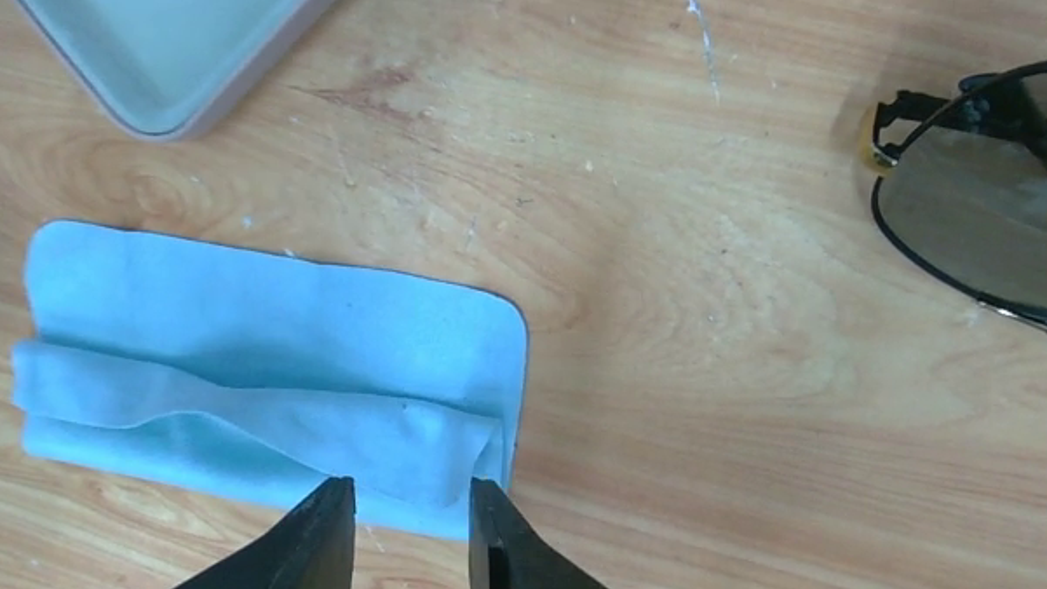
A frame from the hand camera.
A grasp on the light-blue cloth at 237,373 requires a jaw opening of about 7 cm.
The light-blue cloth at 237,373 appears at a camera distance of 20 cm.
